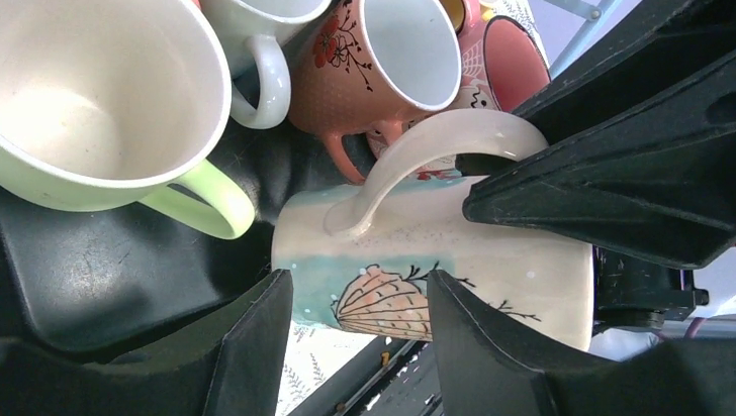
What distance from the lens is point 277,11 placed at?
0.868 feet

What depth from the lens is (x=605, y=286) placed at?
37.5cm

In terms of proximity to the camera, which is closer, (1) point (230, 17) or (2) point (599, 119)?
(2) point (599, 119)

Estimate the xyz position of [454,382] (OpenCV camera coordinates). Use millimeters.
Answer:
(21, 43, 106)

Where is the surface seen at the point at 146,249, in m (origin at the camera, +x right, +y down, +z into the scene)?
(-0.118, 0.022, 0.229)

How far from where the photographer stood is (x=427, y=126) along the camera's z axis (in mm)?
149

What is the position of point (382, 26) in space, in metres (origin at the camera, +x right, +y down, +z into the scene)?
(0.009, -0.114, 0.276)

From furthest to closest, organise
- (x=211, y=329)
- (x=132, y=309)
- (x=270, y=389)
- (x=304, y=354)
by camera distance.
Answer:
(x=304, y=354) → (x=132, y=309) → (x=270, y=389) → (x=211, y=329)

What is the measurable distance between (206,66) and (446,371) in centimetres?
13.6

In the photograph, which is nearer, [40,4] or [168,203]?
[40,4]

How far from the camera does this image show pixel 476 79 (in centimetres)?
26.1

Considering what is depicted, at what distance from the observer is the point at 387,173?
157mm

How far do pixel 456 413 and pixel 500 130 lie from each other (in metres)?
0.085

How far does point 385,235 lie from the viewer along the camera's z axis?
18.1cm

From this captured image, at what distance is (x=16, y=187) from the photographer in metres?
0.150

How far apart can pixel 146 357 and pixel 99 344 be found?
0.169 metres

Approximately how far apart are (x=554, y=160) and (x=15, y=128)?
0.740 feet

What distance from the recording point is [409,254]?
0.175 m

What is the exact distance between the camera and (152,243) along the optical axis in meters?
0.232

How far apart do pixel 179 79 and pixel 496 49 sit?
20.9 cm

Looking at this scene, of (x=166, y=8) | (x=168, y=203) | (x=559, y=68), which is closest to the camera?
(x=166, y=8)

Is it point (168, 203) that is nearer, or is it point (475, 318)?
point (475, 318)

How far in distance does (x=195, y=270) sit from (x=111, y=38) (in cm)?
12.5
